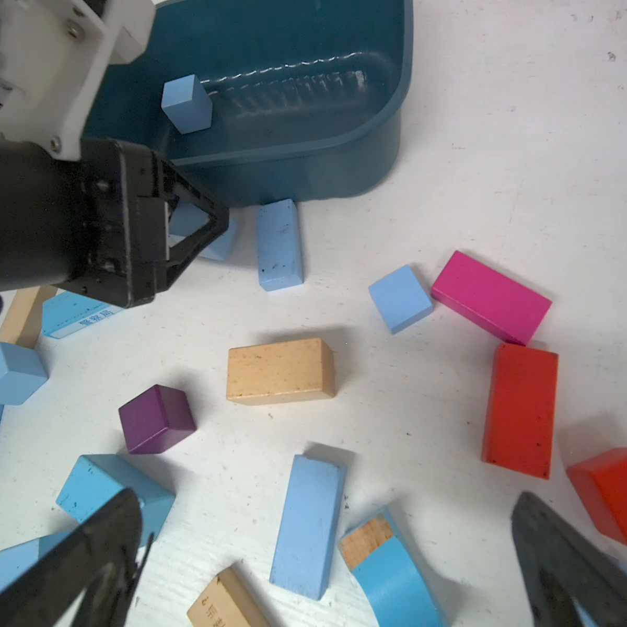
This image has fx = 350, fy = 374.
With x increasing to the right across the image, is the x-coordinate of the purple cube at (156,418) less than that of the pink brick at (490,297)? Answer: Yes.
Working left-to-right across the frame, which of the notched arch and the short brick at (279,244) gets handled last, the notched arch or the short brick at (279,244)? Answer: The notched arch.
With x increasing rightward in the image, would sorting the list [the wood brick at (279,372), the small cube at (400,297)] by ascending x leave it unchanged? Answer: Yes.
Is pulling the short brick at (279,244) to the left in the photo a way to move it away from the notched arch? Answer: Yes.
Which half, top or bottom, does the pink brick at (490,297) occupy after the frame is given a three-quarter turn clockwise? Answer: Top.
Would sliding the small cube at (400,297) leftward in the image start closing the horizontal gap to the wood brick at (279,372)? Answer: Yes.
